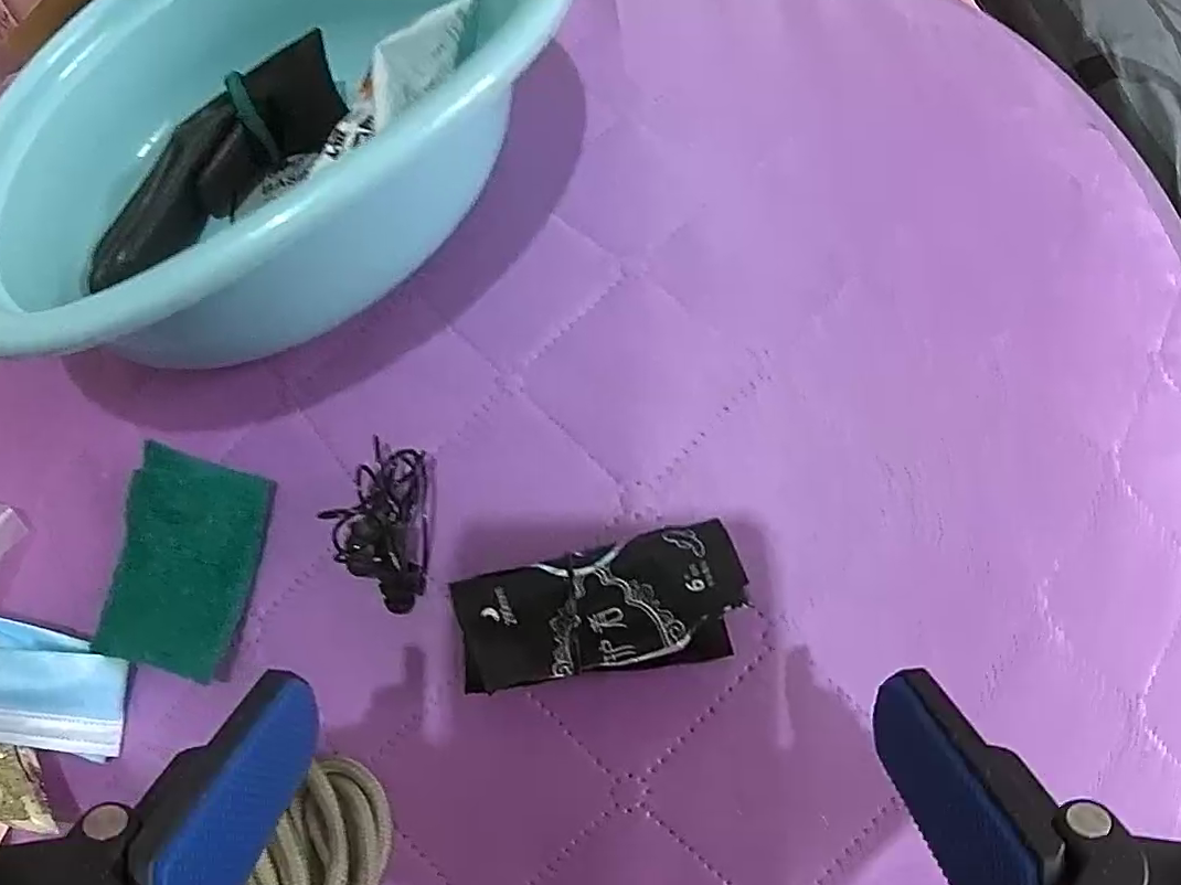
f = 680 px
the black printed packet near column 603, row 620 depth ... 17.2 cm
width of the black printed packet near column 603, row 620 in scene ... 3.2 cm
the black printed packet near column 603, row 620 longest visible dimension ... 7.5 cm
the teal basin near column 261, row 157 distance to camera ... 24.9 cm
